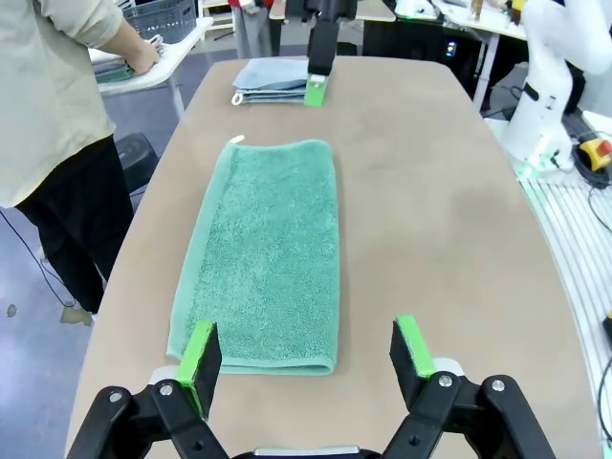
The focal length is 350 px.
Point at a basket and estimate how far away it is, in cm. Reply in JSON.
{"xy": [168, 18], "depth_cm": 88.3}
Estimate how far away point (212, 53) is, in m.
3.150
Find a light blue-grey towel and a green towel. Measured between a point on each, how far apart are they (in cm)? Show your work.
Light blue-grey towel: pixel (266, 80), depth ≈ 65.4 cm
Green towel: pixel (260, 274), depth ≈ 39.3 cm
Offset across the image ≈ 36.0 cm
Depth offset = 65.4 - 39.3 = 26.1 cm
Distance = sqrt(offset across the image^2 + depth offset^2) = sqrt(36.0^2 + 26.1^2) = 44.5 cm
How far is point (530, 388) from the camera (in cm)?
29.4
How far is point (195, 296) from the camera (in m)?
0.375
